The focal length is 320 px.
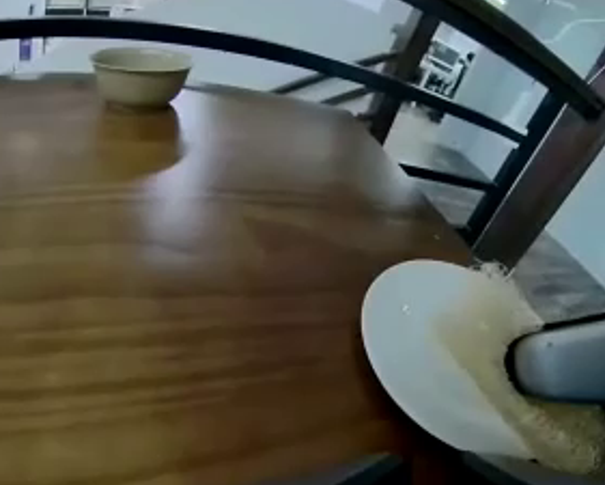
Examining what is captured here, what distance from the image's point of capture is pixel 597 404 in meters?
0.069

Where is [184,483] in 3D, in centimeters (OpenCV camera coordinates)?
(-5.3, 8.9, 11.3)

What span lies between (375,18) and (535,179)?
1.622 metres

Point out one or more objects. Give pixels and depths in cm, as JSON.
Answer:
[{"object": "plate", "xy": [416, 352], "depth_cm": 17.7}]

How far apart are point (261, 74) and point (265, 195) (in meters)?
2.067

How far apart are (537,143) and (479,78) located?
3.517 m

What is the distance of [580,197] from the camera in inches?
94.70

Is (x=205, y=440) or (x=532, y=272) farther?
(x=532, y=272)

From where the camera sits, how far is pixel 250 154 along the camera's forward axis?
1.118 feet

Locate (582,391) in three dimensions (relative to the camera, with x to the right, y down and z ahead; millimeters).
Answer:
(88, 48, 72)

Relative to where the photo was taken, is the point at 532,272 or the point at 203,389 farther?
the point at 532,272

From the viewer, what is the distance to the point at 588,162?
2.908ft

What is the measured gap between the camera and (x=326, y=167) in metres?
0.357

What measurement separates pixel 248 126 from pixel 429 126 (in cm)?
426.7

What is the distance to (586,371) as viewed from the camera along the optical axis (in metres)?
0.072

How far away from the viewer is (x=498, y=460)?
6.4cm

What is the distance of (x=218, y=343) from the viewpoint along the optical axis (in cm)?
16.8

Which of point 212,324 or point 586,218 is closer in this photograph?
point 212,324
